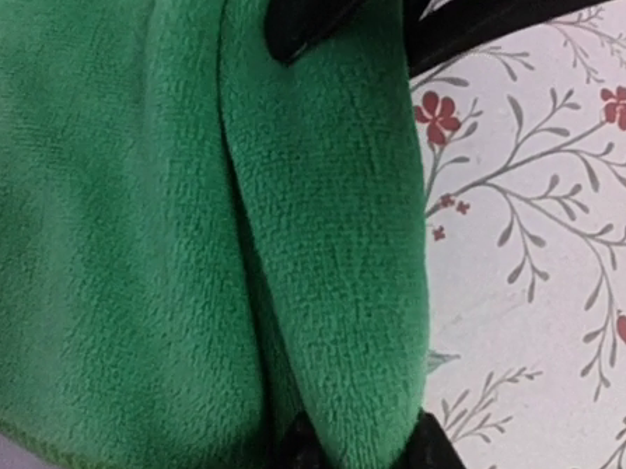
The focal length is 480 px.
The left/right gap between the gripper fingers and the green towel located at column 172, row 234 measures 0.040 metres left.
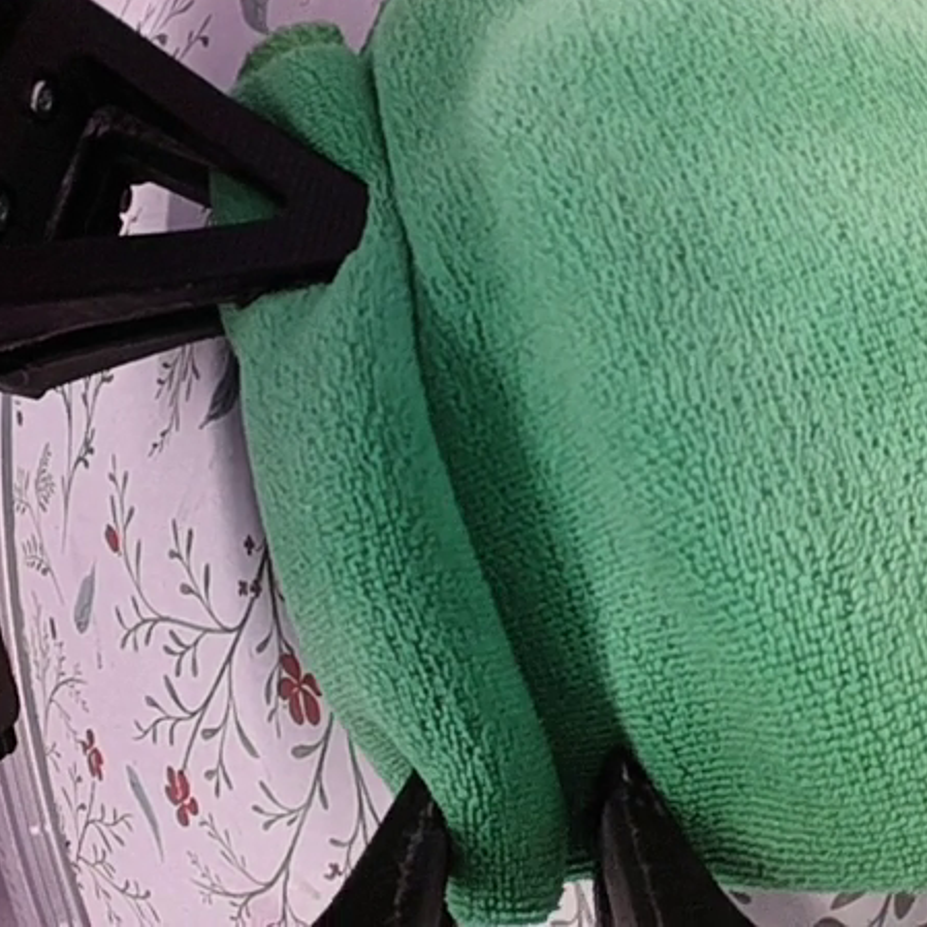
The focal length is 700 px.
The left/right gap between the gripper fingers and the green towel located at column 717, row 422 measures 0.021 metres right.
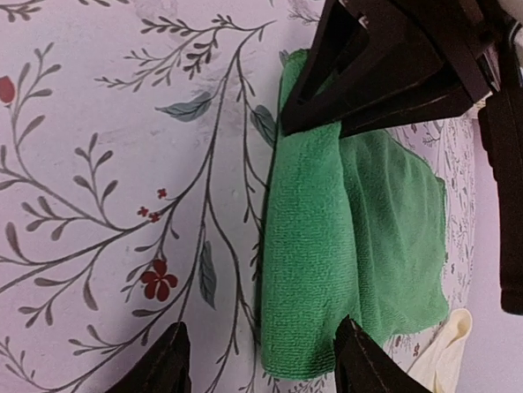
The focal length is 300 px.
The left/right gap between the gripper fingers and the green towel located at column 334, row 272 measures 0.029 metres right.
